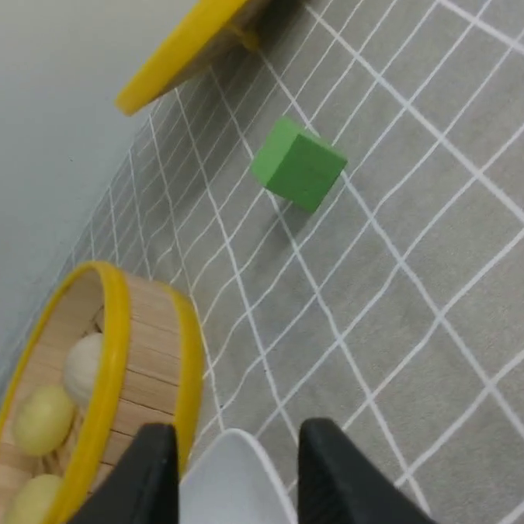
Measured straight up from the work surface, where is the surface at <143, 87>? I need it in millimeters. It's 84 mm up.
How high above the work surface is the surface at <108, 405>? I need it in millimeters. Its height is 59 mm.
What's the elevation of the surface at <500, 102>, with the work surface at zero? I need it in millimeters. It's 0 mm up.
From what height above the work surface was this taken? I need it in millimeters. The camera is at 201 mm.
